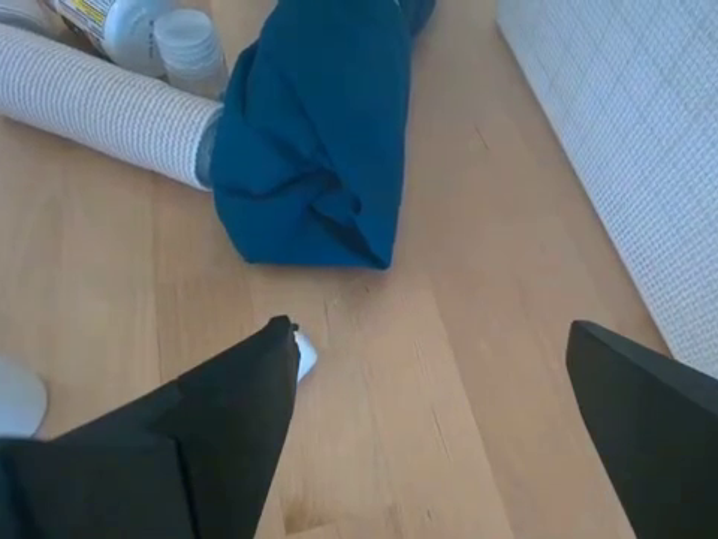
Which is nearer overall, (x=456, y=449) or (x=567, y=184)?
(x=456, y=449)

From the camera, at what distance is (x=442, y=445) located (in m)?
0.221

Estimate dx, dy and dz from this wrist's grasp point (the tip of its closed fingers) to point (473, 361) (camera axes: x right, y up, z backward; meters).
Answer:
(0.041, -0.028, -0.134)

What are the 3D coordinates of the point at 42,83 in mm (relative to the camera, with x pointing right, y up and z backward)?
(-166, 98, -264)

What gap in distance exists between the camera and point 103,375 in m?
0.230

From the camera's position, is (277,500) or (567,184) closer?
(277,500)

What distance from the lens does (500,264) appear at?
0.892ft

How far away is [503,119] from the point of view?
0.331 m

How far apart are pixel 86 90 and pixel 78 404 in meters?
0.159

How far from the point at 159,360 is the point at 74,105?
0.468ft

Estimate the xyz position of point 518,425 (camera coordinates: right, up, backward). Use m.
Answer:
(0.077, -0.075, -0.227)

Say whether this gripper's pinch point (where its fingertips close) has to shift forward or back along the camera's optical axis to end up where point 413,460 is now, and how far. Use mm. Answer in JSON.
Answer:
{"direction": "forward", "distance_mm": 109}

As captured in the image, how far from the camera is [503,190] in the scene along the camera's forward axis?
29.9 centimetres

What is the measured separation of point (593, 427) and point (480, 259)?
0.185 meters

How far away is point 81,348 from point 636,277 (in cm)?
28.9

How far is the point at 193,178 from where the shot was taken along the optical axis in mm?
258

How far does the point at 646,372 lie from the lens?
7.5 cm

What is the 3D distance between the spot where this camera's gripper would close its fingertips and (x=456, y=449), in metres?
0.132

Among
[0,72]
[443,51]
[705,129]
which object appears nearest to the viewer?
[705,129]

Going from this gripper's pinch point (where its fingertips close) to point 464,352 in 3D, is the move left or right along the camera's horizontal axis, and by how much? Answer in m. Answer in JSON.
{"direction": "right", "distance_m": 0.036}

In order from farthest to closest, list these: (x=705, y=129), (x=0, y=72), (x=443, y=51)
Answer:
1. (x=443, y=51)
2. (x=0, y=72)
3. (x=705, y=129)

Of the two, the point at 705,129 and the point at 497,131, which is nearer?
the point at 705,129

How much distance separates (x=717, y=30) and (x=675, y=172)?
0.062 meters

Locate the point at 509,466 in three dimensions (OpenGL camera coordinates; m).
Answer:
(0.070, -0.091, -0.217)

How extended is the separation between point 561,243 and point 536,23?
0.152 meters

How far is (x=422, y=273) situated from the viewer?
26.7 cm

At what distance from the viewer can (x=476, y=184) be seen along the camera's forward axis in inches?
11.80
